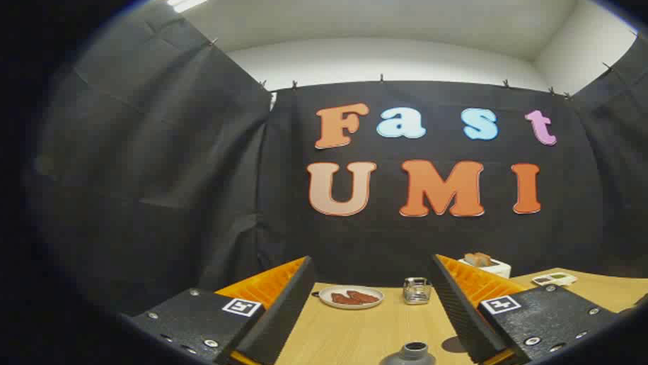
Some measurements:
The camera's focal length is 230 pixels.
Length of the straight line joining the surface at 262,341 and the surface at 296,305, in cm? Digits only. 4.4
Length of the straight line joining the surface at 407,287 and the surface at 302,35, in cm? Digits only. 254.3
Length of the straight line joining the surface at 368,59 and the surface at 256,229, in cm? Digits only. 178.6
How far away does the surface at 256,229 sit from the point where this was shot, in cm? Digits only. 112.5
